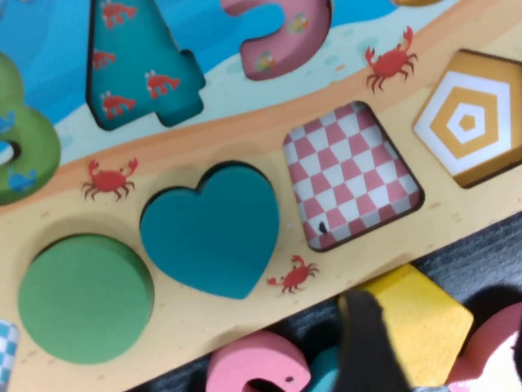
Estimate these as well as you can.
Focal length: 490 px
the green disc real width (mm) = 33
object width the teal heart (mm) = 34
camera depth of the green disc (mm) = 130
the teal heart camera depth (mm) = 128
